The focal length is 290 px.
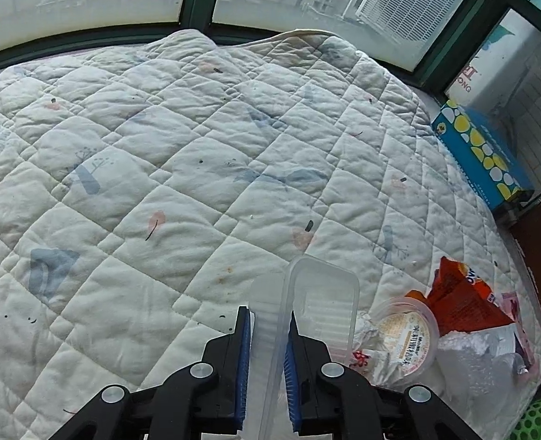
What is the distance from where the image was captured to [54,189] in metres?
0.201

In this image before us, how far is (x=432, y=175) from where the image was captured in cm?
38.8

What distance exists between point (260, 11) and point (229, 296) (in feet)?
1.671

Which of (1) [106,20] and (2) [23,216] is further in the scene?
(1) [106,20]

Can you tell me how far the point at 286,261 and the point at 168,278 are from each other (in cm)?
9.7

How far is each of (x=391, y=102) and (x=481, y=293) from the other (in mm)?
405

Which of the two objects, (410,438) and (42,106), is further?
(42,106)

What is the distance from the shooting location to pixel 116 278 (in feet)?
0.601

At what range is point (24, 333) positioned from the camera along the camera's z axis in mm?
135

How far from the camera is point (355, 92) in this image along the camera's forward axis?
44.9cm

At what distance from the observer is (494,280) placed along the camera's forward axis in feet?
1.052

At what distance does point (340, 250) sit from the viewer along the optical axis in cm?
25.9

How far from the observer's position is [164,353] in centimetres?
16.8

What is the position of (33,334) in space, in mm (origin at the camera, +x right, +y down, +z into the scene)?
(-167, 76, 138)

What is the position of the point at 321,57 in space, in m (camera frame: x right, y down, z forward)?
(0.093, -0.298, 0.459)

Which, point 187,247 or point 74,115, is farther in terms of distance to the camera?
point 74,115

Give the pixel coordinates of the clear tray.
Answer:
(326,305)

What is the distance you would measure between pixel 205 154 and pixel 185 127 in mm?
44
